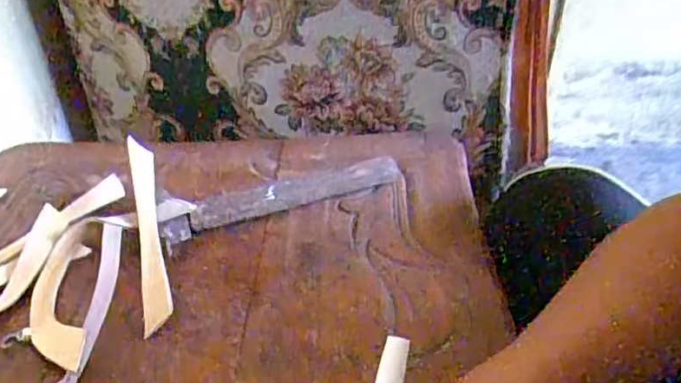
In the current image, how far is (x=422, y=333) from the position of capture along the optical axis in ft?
1.29

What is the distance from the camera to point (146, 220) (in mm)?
445

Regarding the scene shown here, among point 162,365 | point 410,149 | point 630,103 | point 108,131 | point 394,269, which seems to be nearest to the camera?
point 162,365

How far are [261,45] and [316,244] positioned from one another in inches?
9.18

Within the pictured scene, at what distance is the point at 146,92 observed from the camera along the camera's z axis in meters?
0.65

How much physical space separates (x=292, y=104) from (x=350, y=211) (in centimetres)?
17.6

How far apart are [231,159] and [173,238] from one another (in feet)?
0.41

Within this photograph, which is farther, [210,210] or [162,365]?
[210,210]

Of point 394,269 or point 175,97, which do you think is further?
point 175,97

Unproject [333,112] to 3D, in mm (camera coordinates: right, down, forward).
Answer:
(-7, -80, 622)

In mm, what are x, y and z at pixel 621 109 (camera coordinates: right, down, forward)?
(634, -183, 1430)

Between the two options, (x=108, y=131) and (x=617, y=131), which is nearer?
(x=108, y=131)

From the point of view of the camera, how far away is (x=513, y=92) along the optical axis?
1.974 feet

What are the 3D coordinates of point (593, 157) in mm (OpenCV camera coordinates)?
(586, -77, 1458)

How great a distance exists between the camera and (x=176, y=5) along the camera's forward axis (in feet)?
1.91

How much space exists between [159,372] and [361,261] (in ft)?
0.53

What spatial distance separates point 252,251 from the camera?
455 mm

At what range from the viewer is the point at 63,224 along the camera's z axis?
45.7 cm

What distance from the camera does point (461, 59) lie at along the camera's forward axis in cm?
58.7

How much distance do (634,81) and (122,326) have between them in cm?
133.2

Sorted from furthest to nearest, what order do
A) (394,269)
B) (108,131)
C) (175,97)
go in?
(108,131), (175,97), (394,269)

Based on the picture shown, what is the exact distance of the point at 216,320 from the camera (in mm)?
393

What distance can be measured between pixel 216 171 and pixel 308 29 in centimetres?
15.9
